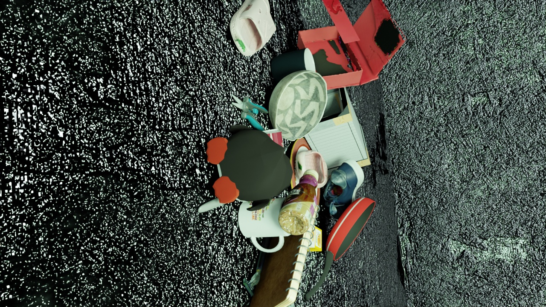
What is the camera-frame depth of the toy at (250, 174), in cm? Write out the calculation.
Opposite edges: (207, 160), (289, 160)
Real size across the view ≈ 15.5 cm
Apparent size = 289 - 207 = 82 px
Focal length ≈ 390 px
Depth = focal length · real size / apparent size = 390 · 15.5 / 82 = 73.7 cm
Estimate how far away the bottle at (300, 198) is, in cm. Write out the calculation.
Opposite edges: (313, 169), (291, 234)
Real size across the view ≈ 13.4 cm
Apparent size = √((313 - 291)² + (234 - 169)²) = 69 px
Depth = focal length · real size / apparent size = 390 · 13.4 / 69 = 75.7 cm
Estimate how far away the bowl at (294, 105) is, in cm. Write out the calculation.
Opposite edges: (297, 71), (297, 139)
Real size across the view ≈ 16.9 cm
Apparent size = 139 - 71 = 68 px
Depth = focal length · real size / apparent size = 390 · 16.9 / 68 = 96.9 cm
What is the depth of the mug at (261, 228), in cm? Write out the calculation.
Opposite edges: (272, 198), (272, 252)
Real size across the view ≈ 10.7 cm
Apparent size = 252 - 198 = 54 px
Depth = focal length · real size / apparent size = 390 · 10.7 / 54 = 77.3 cm
